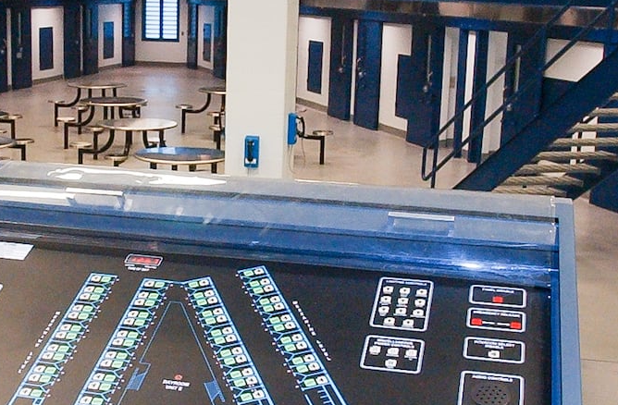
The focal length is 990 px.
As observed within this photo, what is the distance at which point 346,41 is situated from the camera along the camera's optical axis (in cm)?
2022

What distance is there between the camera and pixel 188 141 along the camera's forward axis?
16.8 m

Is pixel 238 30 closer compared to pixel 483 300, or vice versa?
pixel 483 300

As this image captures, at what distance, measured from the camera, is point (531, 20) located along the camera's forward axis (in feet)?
35.9

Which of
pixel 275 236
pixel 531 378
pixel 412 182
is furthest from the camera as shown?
pixel 412 182

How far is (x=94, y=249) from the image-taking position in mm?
2316

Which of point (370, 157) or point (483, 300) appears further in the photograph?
point (370, 157)

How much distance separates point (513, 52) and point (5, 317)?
13.8m

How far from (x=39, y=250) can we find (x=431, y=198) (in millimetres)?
930

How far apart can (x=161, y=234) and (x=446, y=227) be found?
0.65 m

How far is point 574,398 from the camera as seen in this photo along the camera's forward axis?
1.75 metres

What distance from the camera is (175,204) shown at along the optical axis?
2.30 metres

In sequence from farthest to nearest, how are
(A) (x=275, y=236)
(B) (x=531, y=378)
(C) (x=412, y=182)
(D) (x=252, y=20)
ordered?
(C) (x=412, y=182) → (D) (x=252, y=20) → (A) (x=275, y=236) → (B) (x=531, y=378)

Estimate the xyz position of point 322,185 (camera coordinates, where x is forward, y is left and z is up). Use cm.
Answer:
(234, -3, 4)

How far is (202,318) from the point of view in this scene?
6.87 ft

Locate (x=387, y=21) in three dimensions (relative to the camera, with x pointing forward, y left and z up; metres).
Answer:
(17.76, -1.35, 3.21)

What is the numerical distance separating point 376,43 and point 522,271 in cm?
1705

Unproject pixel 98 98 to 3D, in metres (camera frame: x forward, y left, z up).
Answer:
(20.79, 4.51, 2.23)

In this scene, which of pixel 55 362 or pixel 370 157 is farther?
pixel 370 157

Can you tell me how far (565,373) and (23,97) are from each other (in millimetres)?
21521

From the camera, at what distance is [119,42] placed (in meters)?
31.8

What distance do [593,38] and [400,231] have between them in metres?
8.28

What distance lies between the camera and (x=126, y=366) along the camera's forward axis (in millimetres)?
1986
